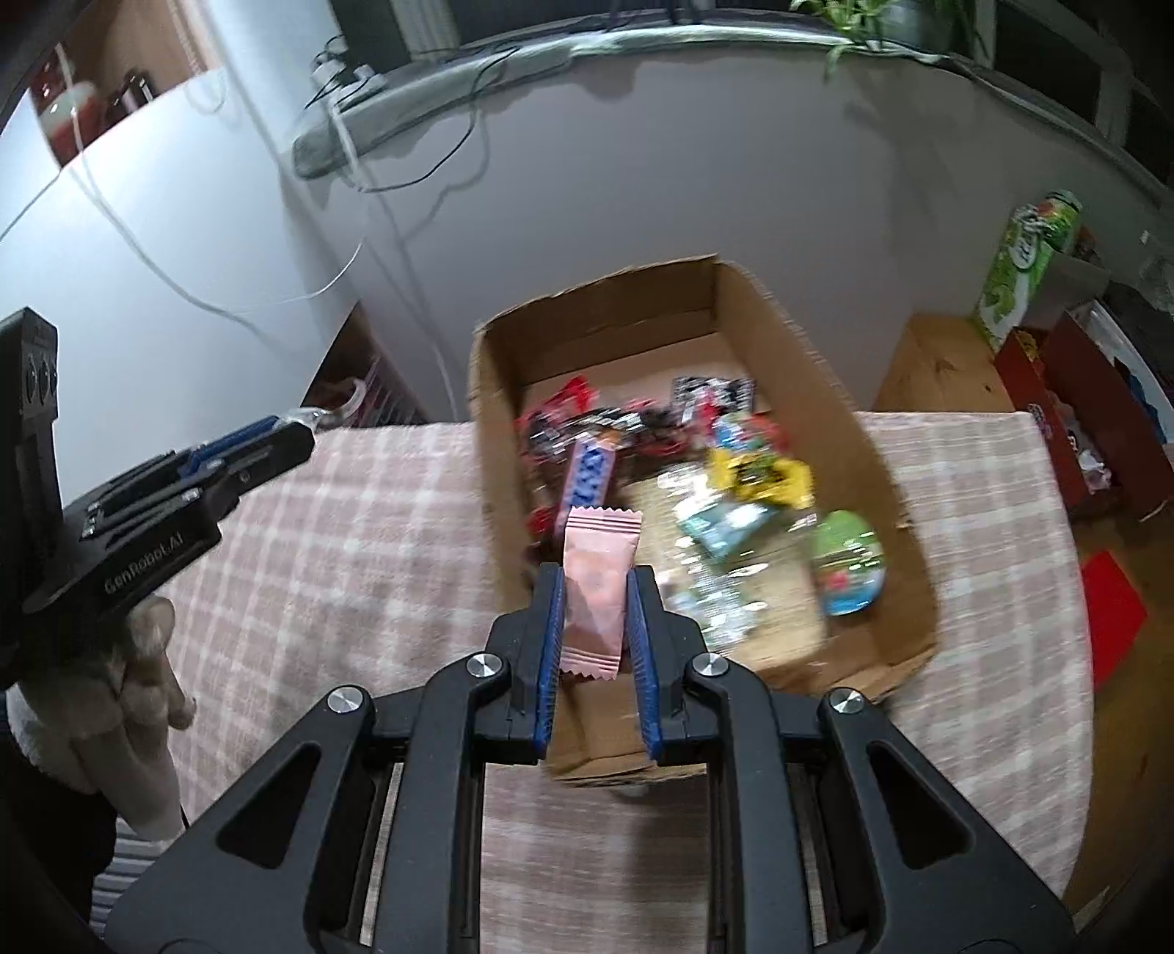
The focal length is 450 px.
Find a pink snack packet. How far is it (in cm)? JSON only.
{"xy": [602, 543], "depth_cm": 12.7}
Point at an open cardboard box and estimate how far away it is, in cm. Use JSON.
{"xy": [742, 293], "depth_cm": 25.7}
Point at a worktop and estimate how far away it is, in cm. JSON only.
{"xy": [330, 551], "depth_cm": 27.7}
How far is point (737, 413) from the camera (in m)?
0.251
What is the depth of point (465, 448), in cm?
30.1
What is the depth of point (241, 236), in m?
0.420
